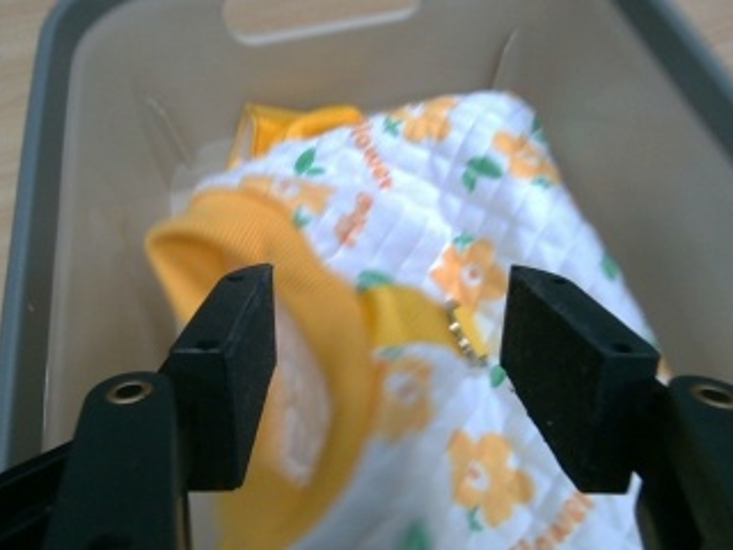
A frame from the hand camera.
From where the picture was taken, the point at 514,202 is about 17.6 centimeters away.
Looking at the point at 720,161 and the point at 53,468, the one further back is the point at 720,161.
distance from the point at 720,161 to the point at 385,175 is roughly 10.4 centimeters
The photo places the point at 273,418 at a depth of 13.6 centimeters.
Looking through the camera, the point at 626,374 is about 7.1 centimeters away.
The Euclidean distance from the point at 53,468 to the point at 626,374 measures 7.8 centimeters.
The depth of the point at 450,131 is 18.9 centimeters.
